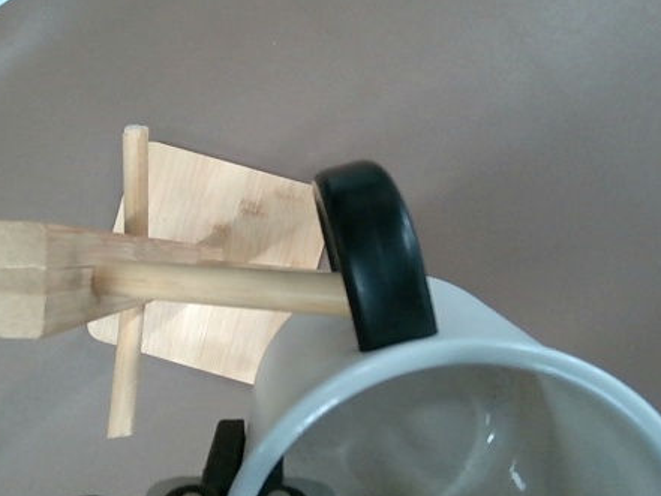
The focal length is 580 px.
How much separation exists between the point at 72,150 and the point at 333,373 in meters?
0.406

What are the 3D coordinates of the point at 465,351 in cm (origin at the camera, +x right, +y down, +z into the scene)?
(2.6, 2.0, 11.7)

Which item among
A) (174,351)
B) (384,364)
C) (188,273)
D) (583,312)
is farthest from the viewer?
(583,312)

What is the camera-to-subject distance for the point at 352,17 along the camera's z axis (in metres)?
0.467

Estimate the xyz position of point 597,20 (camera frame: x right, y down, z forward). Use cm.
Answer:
(21.1, -18.1, 48.0)

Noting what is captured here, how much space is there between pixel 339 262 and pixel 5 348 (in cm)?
42.7

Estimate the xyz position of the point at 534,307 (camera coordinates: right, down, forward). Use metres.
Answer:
(0.160, 0.048, 0.472)

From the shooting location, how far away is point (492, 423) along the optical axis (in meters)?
0.201

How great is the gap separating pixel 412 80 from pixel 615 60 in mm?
162

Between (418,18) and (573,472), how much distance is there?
391mm

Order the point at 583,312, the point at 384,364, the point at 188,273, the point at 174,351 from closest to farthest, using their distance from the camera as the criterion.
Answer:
1. the point at 384,364
2. the point at 188,273
3. the point at 174,351
4. the point at 583,312

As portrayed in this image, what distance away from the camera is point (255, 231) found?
1.468 feet

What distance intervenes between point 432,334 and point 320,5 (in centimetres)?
40.7

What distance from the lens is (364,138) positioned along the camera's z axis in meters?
0.466

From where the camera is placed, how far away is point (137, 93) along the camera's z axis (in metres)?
0.455

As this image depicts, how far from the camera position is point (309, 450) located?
0.201 meters

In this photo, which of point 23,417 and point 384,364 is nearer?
point 384,364

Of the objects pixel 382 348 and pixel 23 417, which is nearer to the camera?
pixel 382 348

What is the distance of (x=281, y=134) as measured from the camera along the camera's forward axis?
46.2cm

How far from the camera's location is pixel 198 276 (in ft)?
0.449

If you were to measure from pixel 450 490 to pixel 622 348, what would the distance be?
1.087 feet

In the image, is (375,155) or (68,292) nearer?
(68,292)

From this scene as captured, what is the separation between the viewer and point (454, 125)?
0.471 metres
